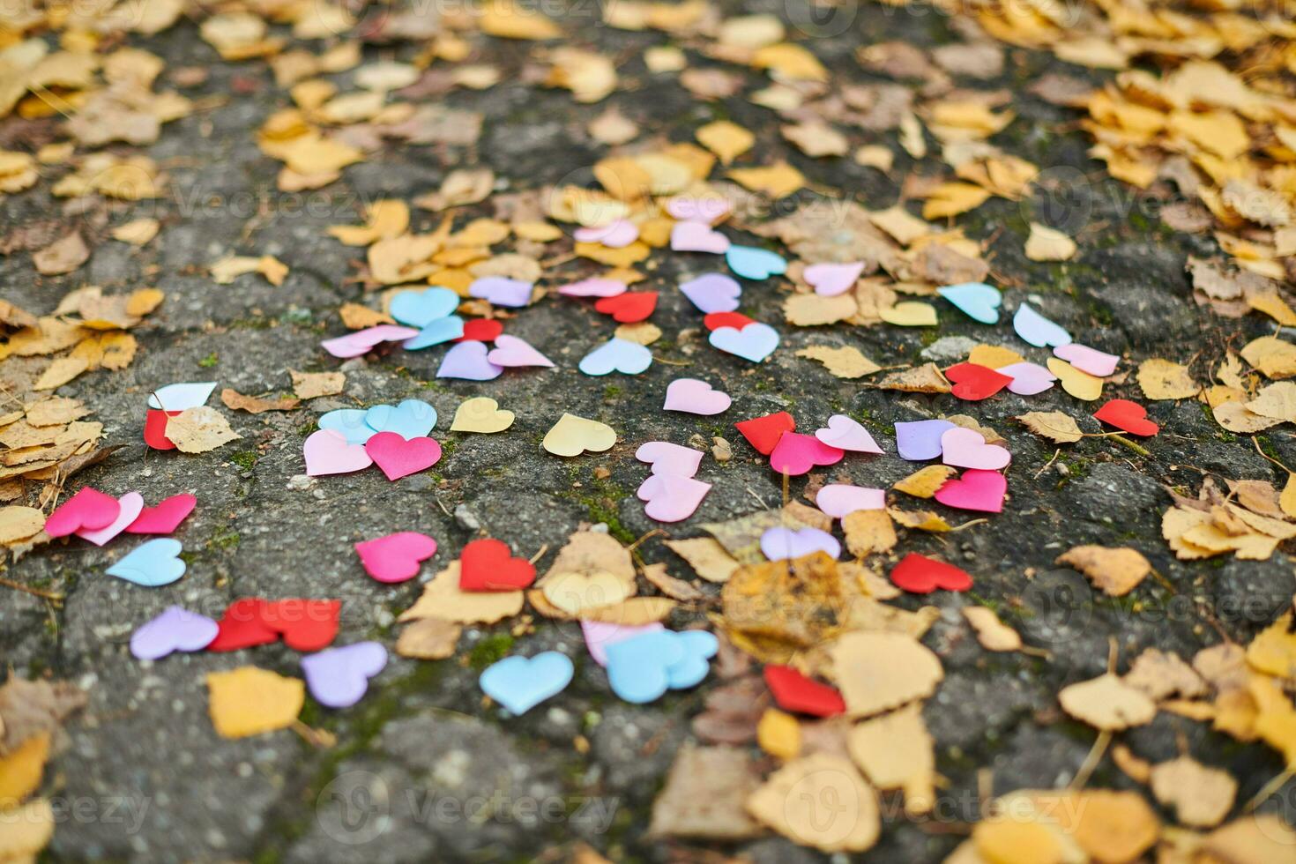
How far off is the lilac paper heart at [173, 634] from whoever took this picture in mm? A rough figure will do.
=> 714
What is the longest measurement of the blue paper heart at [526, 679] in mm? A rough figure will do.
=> 50
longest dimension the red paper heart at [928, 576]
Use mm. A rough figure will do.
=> 46
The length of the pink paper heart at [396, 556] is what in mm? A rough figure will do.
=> 45
